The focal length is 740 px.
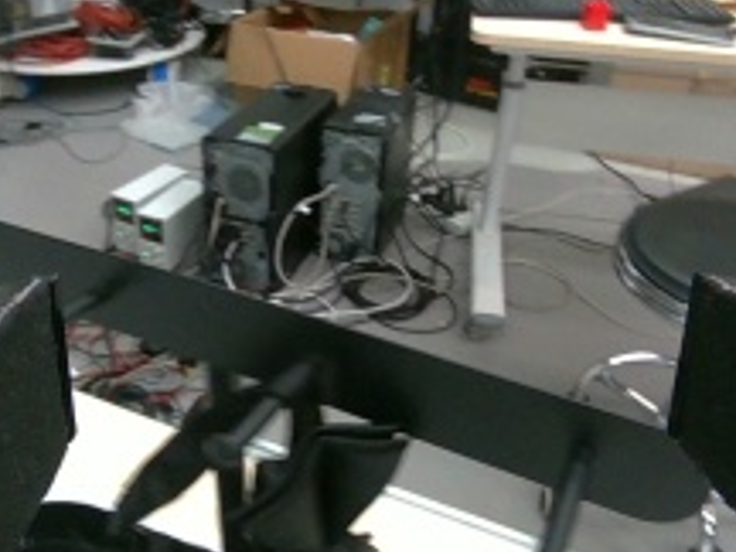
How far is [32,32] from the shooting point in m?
2.581

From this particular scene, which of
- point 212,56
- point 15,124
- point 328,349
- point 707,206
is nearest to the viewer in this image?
point 328,349

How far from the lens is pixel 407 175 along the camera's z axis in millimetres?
1913

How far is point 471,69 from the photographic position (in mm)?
2762

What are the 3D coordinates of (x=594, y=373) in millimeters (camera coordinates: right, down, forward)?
(383, 167, 1313)

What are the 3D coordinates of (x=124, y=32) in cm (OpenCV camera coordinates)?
(-91.5, -91.2, 269.8)

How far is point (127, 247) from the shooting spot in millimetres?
1741

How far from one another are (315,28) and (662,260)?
6.608ft

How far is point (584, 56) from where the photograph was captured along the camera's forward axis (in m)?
1.210

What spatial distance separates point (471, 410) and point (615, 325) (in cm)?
162.2

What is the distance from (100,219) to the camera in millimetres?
1940

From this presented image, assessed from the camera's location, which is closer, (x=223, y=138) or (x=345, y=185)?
(x=223, y=138)

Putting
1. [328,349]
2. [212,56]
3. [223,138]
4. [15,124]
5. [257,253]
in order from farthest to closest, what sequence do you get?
[212,56], [15,124], [257,253], [223,138], [328,349]

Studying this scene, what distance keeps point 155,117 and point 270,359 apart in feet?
8.363

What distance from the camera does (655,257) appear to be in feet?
3.319

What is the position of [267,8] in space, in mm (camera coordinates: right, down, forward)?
(-384, -1004, 2764)

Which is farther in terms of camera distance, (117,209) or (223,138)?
(117,209)

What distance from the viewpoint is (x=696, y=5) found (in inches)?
53.20

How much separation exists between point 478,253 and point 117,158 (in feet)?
3.920

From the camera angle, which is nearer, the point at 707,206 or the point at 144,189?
the point at 707,206

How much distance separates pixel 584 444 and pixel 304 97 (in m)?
1.673

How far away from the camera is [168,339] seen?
201mm

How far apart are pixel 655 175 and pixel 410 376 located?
2450mm
